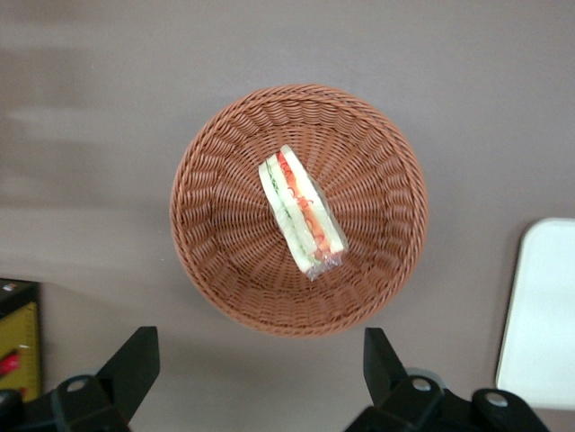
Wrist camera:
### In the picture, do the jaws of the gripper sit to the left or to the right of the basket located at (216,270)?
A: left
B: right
B: right

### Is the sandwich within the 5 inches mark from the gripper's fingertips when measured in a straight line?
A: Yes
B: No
B: No

